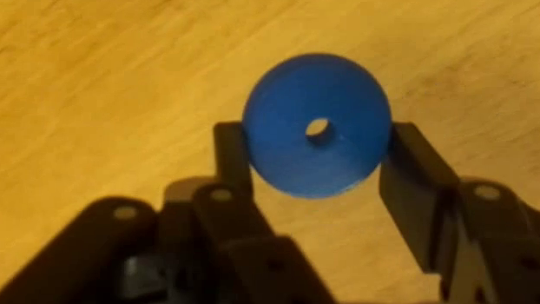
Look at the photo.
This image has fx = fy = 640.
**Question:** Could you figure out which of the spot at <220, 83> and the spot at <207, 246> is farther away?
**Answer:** The spot at <220, 83>

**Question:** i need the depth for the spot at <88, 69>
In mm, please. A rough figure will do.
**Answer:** 232 millimetres

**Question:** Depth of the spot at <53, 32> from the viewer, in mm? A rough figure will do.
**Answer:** 225 millimetres

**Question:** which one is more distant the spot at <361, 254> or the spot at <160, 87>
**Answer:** The spot at <361, 254>

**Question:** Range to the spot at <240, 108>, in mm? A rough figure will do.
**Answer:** 242 millimetres

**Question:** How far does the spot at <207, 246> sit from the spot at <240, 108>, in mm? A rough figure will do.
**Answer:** 134 millimetres

